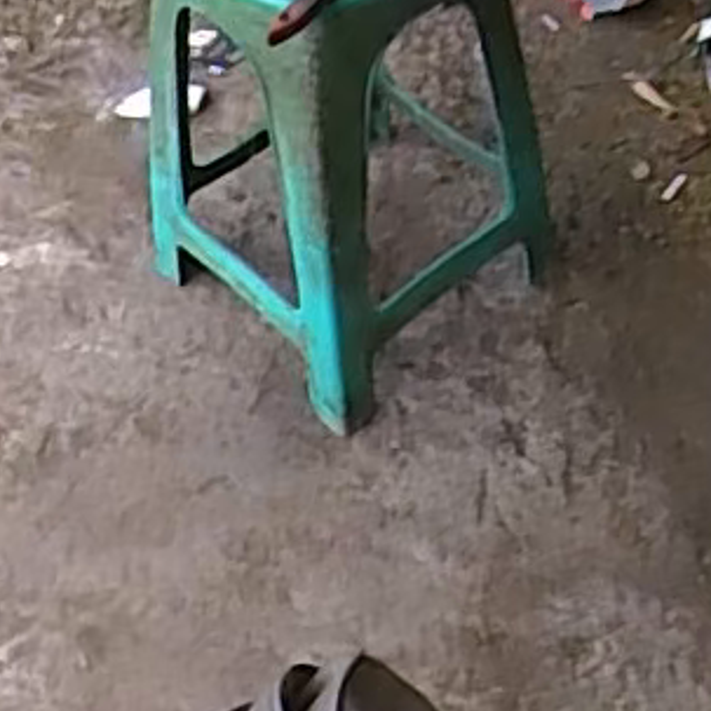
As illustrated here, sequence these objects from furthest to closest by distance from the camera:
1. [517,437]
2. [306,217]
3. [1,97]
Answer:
[1,97]
[517,437]
[306,217]

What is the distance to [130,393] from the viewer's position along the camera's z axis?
1.38 metres

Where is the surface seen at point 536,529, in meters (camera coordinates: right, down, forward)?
(0.174, 0.167, 1.259)

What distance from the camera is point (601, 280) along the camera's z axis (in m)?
1.44

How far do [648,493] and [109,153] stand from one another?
2.577 feet

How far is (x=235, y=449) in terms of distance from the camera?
52.13 inches

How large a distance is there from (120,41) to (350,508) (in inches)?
31.06

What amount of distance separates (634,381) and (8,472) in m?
0.65

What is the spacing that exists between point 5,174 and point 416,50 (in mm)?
539

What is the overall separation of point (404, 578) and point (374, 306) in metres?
0.27

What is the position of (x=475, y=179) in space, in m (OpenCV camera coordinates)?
(0.138, -0.202, 1.497)

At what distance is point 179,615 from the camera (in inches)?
48.37

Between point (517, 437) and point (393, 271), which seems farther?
point (393, 271)

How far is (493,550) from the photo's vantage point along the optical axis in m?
1.25

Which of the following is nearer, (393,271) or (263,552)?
(263,552)

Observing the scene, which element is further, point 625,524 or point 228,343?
point 228,343

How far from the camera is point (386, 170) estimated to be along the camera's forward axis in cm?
155.4

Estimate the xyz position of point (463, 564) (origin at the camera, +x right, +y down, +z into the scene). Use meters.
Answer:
(0.102, 0.197, 1.240)

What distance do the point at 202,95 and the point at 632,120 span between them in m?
0.53

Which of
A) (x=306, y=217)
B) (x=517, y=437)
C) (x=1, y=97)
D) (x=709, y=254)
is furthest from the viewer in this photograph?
(x=1, y=97)

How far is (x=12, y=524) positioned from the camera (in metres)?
1.29

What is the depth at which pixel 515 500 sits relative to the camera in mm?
1273

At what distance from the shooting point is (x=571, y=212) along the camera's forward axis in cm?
149.0
